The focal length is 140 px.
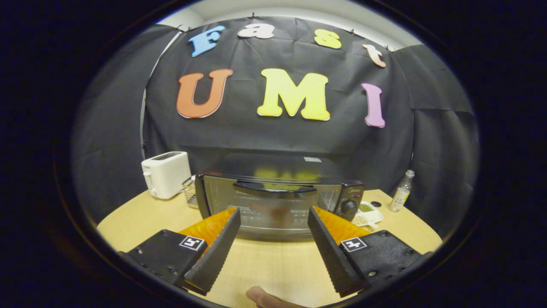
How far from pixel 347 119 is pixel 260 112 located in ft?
1.427

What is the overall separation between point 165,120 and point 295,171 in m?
0.769

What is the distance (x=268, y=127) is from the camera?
2.024 ft

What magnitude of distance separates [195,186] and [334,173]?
300mm

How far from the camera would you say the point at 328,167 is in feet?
1.151

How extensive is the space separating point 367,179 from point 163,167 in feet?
3.242

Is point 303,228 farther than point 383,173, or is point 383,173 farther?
point 383,173

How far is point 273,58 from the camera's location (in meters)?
0.563

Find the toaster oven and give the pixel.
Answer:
[277, 201]

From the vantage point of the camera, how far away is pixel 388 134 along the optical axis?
2.096 ft

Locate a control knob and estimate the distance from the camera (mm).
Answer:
[349, 207], 239 mm

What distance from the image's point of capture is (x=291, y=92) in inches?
23.60

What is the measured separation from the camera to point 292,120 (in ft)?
2.026

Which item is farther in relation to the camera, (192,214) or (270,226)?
(192,214)

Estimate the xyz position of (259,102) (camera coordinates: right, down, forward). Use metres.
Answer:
(-0.084, -0.302, 0.598)

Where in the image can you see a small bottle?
(401, 191)

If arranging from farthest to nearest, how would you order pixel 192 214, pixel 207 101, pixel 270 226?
pixel 207 101 → pixel 192 214 → pixel 270 226

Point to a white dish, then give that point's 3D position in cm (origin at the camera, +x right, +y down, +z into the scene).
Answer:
(367, 214), at (31.4, 21.7, 37.8)

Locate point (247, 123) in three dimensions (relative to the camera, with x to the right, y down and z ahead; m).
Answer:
(-0.135, -0.189, 0.609)

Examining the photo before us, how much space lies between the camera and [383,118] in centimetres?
61.9

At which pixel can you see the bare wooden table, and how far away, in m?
[273, 261], 0.229 m

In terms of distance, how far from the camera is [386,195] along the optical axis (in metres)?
0.508

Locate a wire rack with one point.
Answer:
[189,192]
